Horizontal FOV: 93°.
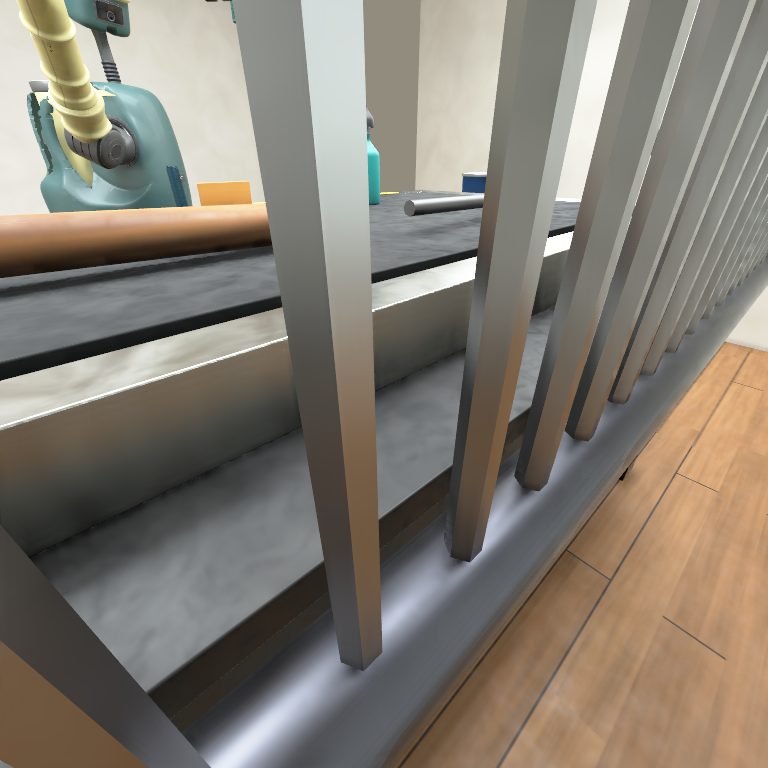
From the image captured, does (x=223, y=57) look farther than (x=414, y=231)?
Yes

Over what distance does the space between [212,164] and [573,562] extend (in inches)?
184.13

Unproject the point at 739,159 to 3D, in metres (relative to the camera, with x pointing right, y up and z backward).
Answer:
(0.196, 0.124, -0.201)

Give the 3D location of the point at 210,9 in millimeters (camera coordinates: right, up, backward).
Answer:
(-1625, 3508, -3402)

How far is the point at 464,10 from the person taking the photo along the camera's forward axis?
2843mm

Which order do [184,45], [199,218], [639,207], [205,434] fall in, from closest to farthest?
[639,207] → [205,434] → [199,218] → [184,45]

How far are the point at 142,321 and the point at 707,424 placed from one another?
2.156 meters

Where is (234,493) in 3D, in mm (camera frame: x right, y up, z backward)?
(-98, -72, -238)

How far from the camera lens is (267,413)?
268 mm

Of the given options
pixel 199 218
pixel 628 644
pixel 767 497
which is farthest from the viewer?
pixel 767 497

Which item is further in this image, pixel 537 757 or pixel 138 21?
pixel 138 21

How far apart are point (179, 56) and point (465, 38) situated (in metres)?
2.618

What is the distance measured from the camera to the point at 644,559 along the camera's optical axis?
43.17 inches

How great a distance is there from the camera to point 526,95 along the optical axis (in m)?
0.071

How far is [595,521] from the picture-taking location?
121.3 cm

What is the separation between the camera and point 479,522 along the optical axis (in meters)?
0.136

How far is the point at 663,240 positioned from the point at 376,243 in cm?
43.3

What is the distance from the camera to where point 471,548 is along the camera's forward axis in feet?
0.469

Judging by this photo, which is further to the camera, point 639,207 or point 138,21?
point 138,21

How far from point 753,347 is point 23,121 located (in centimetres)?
558.9

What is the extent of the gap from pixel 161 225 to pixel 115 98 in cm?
130.2

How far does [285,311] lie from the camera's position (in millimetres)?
56

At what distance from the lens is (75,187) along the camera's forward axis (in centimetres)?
130.1
